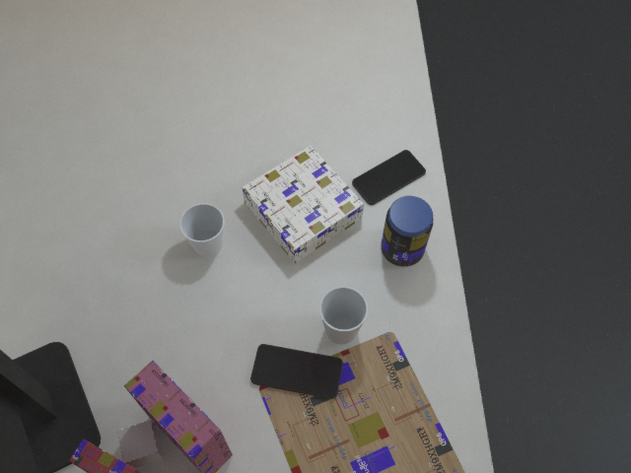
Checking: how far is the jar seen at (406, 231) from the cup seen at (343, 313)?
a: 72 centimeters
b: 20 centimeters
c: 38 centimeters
b
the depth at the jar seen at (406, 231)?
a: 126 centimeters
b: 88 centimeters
a
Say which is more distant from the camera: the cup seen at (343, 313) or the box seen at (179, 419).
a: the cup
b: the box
a
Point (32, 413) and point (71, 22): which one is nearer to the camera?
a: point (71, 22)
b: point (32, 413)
b
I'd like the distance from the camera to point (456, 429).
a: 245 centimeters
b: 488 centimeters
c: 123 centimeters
c
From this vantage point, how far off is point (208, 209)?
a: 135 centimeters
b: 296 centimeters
a
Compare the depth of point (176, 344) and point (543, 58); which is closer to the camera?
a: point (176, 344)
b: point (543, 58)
a
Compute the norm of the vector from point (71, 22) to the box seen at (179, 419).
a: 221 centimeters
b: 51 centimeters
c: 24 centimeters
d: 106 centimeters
d
